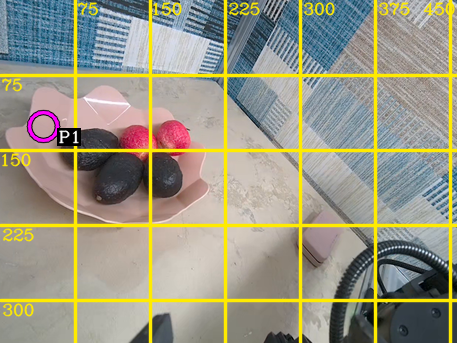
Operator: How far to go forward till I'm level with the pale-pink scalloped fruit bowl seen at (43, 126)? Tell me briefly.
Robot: Around 269 mm forward.
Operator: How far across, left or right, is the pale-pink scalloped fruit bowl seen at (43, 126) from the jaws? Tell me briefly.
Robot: About 279 mm to the left.
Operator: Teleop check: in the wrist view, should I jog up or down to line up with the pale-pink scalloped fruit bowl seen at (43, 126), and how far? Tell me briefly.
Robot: I'd say 7 mm up.
